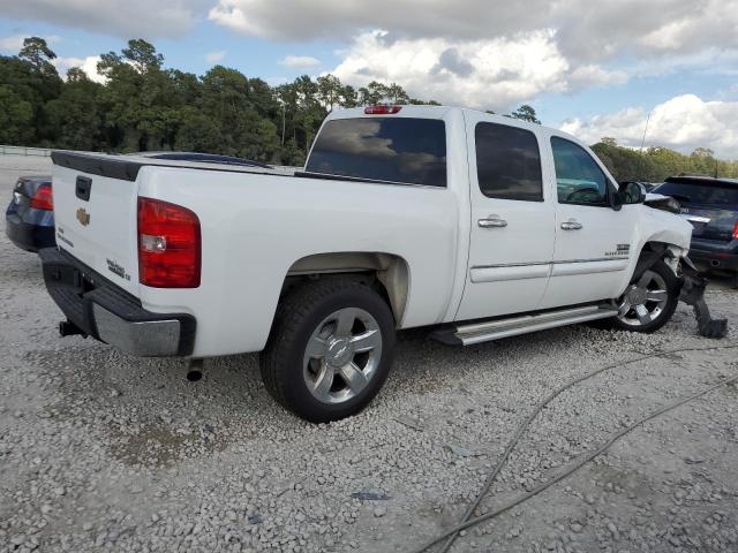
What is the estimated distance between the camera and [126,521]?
2.46 metres

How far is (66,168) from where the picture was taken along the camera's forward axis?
3.57 metres

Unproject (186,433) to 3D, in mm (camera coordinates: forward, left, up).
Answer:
(3207, 1034, -891)

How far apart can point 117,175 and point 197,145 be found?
64.9 meters

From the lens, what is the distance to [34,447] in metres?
2.93

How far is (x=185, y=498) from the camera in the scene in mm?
2639

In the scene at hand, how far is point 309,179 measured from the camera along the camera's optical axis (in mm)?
2998

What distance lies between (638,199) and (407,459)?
330 centimetres

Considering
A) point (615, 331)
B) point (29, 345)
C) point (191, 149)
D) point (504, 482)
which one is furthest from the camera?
point (191, 149)

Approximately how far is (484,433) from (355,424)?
0.78 metres

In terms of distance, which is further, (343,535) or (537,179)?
(537,179)

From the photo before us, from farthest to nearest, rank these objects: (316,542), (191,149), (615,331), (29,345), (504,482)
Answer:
(191,149)
(615,331)
(29,345)
(504,482)
(316,542)

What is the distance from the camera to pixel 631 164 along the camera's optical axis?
72812mm

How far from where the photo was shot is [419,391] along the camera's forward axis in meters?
3.98

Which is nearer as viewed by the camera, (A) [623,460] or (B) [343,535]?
(B) [343,535]

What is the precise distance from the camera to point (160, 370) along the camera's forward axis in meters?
3.99

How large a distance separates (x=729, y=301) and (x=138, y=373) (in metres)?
7.82

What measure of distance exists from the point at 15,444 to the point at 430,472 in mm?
2168

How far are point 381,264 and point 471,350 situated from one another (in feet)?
5.78

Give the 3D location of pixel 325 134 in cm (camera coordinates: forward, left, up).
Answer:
(477, 36, 120)

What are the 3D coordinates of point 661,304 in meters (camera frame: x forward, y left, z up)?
(5.79, -2.99, -0.29)

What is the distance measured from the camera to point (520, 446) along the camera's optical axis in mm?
3293

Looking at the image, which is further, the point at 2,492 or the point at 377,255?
the point at 377,255
